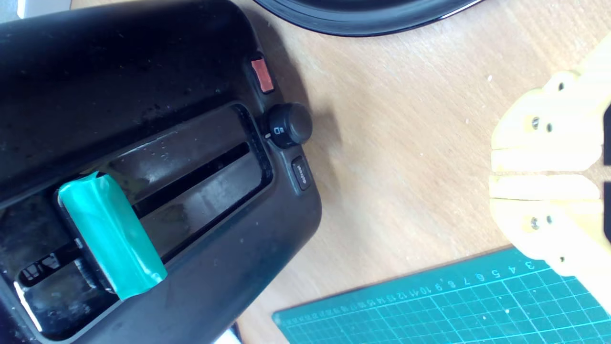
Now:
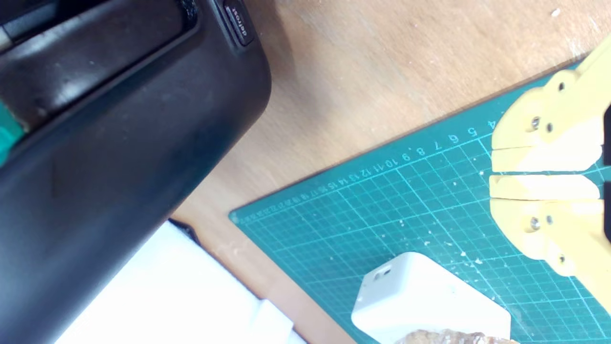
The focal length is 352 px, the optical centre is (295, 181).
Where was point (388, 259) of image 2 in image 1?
out of view
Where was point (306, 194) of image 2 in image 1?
[346, 306]
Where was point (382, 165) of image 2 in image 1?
[416, 290]
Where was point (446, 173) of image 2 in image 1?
[476, 307]
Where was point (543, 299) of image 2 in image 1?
out of view
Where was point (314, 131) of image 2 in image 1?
[356, 251]
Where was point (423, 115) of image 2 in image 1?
[452, 253]
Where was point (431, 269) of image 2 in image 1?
out of view
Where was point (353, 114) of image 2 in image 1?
[390, 243]
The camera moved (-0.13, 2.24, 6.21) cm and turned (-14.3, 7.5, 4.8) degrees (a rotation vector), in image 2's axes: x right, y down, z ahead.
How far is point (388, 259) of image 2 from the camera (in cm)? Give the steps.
In image 1: out of view, so can't triangulate
Depth by eye: about 41.4 cm
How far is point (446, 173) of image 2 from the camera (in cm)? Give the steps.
In image 1: (476, 307)
Lens distortion: small
Corrected for the turn = (476, 307) rotated by (14.3, -7.5, -4.8) degrees = (419, 198)
Shift in x = 419 - 446 = -27 px
Pixels from centre = 419 - 295 = 124 px
Depth = (focal length * move right - pixels from centre * move ahead) / shift = (352 * (-0.13) - 124 * 6.21) / (-27) = (-45.76 - 770.04) / (-27) = -815.8 / (-27) = 30.2 cm
